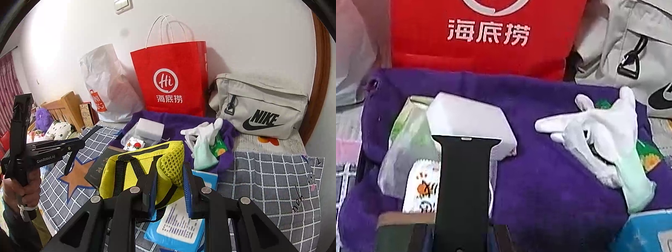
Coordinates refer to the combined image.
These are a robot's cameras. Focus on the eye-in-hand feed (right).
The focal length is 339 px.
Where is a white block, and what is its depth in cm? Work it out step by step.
Position in the image: (472, 124)
Edges: (429, 106), (516, 142)
Size in the image = sqrt((516 - 429)**2 + (142 - 106)**2) = 94 px
Physical size ~ 9.2 cm
Distance from the camera = focal length * physical size / size in the image = 339 * 9.2 / 94 = 33.2 cm
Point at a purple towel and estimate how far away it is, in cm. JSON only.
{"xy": [552, 185], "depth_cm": 34.2}
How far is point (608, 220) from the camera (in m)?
0.280
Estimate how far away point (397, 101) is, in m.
0.364
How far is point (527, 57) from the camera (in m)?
0.404
